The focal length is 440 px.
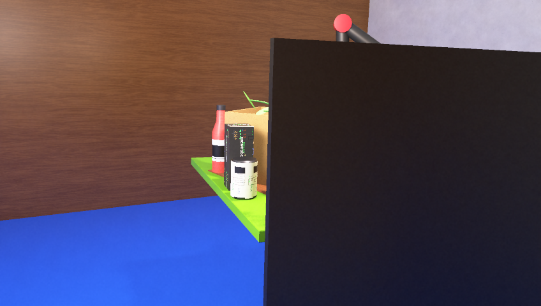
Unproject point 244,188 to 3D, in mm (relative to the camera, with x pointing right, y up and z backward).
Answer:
(-71, -97, -1208)

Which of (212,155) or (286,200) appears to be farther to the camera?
(212,155)

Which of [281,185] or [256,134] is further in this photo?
[256,134]

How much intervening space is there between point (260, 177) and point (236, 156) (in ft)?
0.435

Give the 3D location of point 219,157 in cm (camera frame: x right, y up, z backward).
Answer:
(-17.6, -1.6, -151.1)

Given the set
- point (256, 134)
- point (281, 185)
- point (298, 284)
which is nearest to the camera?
point (281, 185)

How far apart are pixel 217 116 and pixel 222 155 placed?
13.2cm

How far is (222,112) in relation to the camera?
1.498 m

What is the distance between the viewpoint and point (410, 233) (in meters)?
1.034

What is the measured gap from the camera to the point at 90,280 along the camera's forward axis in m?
2.340

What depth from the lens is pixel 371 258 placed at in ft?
3.306

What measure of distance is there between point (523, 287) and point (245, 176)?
0.820 metres

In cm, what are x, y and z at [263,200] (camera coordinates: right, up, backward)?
(-2.0, -13.1, -121.9)

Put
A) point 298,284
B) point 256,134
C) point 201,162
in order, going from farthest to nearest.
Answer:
point 201,162
point 256,134
point 298,284

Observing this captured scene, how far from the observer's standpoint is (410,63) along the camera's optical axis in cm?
94.7

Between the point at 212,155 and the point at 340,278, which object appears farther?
the point at 212,155

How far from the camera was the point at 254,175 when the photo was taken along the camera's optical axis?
121.6 cm

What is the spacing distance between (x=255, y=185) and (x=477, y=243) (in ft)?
1.945

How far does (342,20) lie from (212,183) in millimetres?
792

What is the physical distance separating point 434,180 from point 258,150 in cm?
54.3

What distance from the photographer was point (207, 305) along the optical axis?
212.8cm

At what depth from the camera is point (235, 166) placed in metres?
1.205

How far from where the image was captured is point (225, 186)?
134.6cm
